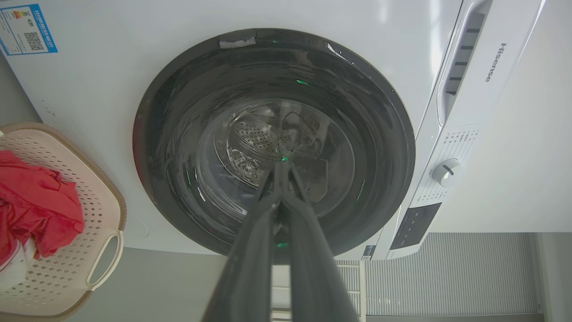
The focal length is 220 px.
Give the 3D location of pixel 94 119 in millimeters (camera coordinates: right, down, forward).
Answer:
(-362, -66, 403)

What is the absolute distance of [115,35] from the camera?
320 millimetres

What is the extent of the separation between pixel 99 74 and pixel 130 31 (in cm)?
10.2

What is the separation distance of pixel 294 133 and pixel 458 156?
0.33 meters

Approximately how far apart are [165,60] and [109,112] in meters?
0.17

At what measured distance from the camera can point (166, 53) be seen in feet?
1.07

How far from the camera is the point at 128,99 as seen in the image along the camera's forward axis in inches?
14.69

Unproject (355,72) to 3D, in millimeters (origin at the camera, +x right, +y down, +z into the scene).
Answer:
(98, -114, 305)

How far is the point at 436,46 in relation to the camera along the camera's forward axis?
0.31 metres

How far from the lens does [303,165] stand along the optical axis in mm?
464

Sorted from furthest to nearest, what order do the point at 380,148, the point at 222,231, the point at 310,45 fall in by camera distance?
1. the point at 222,231
2. the point at 380,148
3. the point at 310,45

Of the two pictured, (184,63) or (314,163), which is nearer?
(184,63)

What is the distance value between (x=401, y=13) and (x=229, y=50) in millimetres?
235

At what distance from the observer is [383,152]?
37.4 cm

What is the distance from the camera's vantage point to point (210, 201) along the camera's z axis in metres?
0.48

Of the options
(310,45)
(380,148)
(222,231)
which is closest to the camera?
(310,45)

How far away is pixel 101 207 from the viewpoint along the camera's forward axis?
48.1 centimetres

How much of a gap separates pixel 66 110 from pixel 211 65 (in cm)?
33.2

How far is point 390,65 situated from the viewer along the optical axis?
1.055ft

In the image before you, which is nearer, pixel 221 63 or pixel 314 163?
pixel 221 63

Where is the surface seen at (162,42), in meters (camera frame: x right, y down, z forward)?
(-0.182, -0.166, 0.319)

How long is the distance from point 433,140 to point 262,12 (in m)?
0.37

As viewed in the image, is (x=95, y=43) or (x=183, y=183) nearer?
(x=95, y=43)
